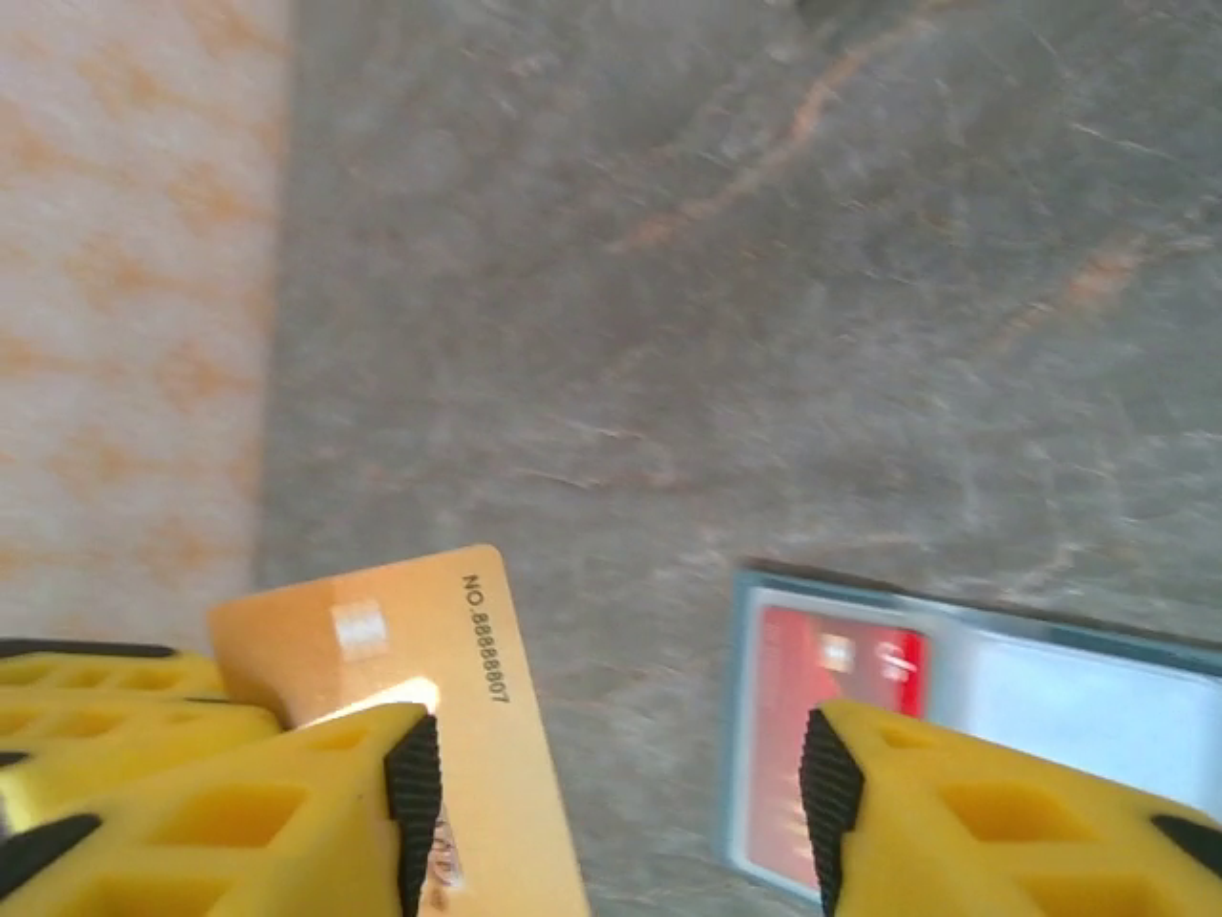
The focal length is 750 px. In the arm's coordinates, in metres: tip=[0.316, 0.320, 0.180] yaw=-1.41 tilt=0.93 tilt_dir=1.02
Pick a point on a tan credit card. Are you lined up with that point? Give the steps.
Tan credit card: pixel (422, 631)
Spot straight below the gripper: (1029, 620)
Error right in the picture ≈ -0.055 m
Error up in the picture ≈ 0.007 m
Picture right, in the arm's axes = (cos(yaw), sin(yaw)) = (cos(-1.41), sin(-1.41)) = (0.160, -0.987)
Picture up, in the arm's axes = (-sin(yaw), cos(yaw)) = (0.987, 0.160)
Move = error right × picture right + error up × picture up = -0.055 × (0.160, -0.987) + 0.007 × (0.987, 0.160) = (-0.002, 0.055) m
New position = tip + move = (0.316, 0.320) + (-0.002, 0.055) = (0.314, 0.375) m
Length of the move = √((-0.002)² + 0.055²) = 0.055 m
Lined up (within 0.02 m)? 0.055 ≥ 0.02, so no
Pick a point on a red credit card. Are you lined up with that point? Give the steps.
Red credit card: pixel (812, 658)
Spot straight below the gripper: (1029, 620)
Error right in the picture ≈ -0.062 m
Error up in the picture ≈ -0.016 m
Picture right, in the arm's axes = (cos(yaw), sin(yaw)) = (cos(-1.41), sin(-1.41)) = (0.160, -0.987)
Picture up, in the arm's axes = (-sin(yaw), cos(yaw)) = (0.987, 0.160)
Move = error right × picture right + error up × picture up = -0.062 × (0.160, -0.987) + (-0.016) × (0.987, 0.160) = (-0.026, 0.059) m
New position = tip + move = (0.316, 0.320) + (-0.026, 0.059) = (0.290, 0.379) m
Length of the move = √((-0.026)² + 0.059²) = 0.064 m
Lined up (within 0.02 m)? 0.064 ≥ 0.02, so no
